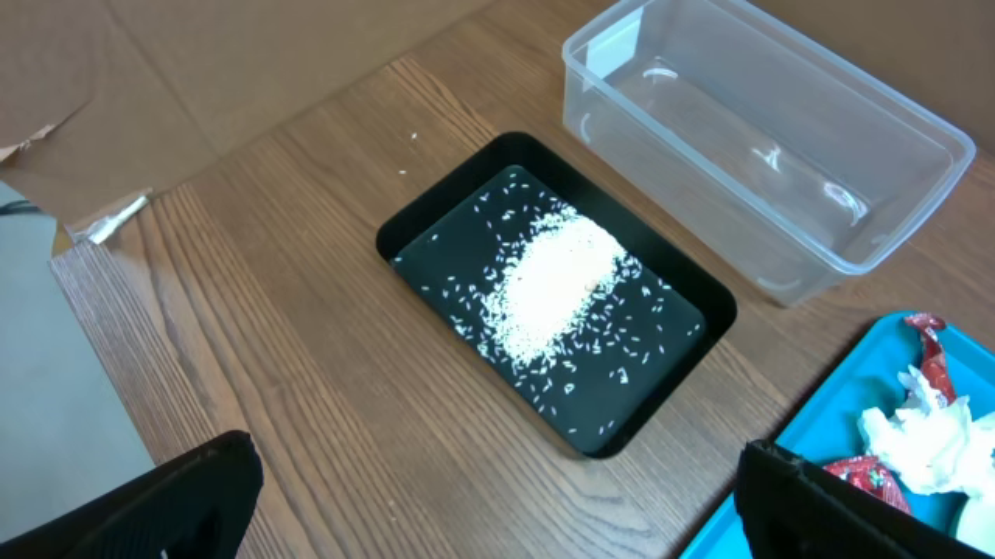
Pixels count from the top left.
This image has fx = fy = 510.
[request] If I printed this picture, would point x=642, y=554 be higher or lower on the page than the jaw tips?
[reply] lower
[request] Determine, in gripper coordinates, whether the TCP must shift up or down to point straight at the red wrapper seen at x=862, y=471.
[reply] down
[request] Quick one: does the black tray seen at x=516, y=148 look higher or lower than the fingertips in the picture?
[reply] higher
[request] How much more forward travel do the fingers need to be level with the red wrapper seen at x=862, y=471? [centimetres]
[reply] 20 centimetres
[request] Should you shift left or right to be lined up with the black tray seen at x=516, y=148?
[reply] right
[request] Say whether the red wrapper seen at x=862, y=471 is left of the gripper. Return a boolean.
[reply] false
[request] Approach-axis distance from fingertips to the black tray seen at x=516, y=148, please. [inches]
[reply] 17 inches
